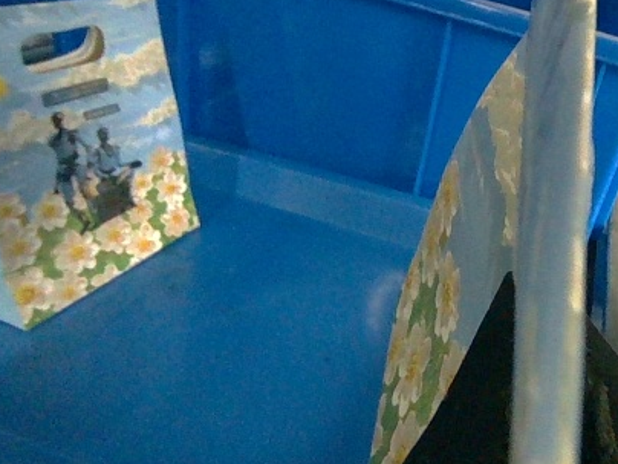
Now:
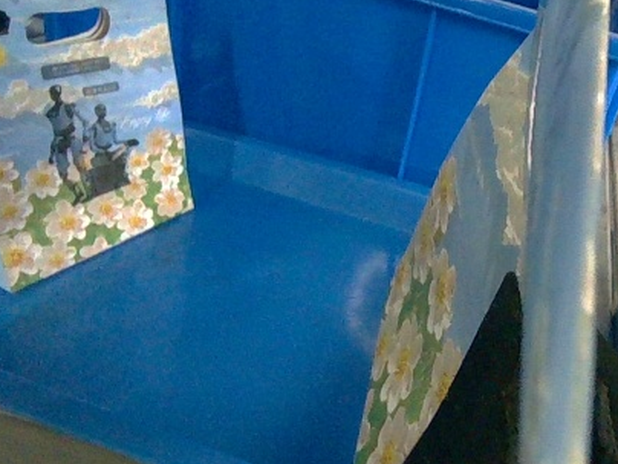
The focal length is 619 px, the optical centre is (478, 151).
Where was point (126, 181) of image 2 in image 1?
[131, 204]
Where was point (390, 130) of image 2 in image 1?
[406, 145]
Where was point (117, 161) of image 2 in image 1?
[121, 185]
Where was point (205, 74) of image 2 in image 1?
[214, 87]
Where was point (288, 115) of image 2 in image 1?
[299, 129]
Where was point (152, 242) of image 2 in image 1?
[161, 265]
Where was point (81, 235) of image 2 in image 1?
[91, 264]
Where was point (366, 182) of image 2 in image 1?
[381, 200]
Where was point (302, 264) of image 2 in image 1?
[313, 289]
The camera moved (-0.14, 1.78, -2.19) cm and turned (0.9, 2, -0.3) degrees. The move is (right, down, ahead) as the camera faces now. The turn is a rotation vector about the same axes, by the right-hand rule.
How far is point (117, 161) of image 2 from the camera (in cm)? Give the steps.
Same point in image 1: (121, 185)
Lens distortion: small
Without the rotation = (121, 185) rotated by (-0.9, -2, 0.3) degrees = (91, 194)
Shift in y = 194 − 161 = 33 px
Pixels from centre = 194 − 151 = 43 px
Depth = (focal length × move down − pixels from centre × move ahead) ÷ shift = (619 × 1.78 − 43 × (-2.19)) ÷ 33 = (1101.82 − (-94.17)) ÷ 33 = 1195.99 ÷ 33 = 36.2 cm
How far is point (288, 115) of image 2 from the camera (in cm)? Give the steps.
Same point in image 1: (299, 129)
Lens distortion: small
Without the rotation = (299, 129) rotated by (-0.9, -2, 0.3) degrees = (276, 138)
Shift in y = 138 − 115 = 23 px
Pixels from centre = 138 − 151 = -13 px
Depth = (focal length × move down − pixels from centre × move ahead) ÷ shift = (619 × 1.78 − (-13) × (-2.19)) ÷ 23 = (1101.82 − 28.47) ÷ 23 = 1073.35 ÷ 23 = 46.7 cm
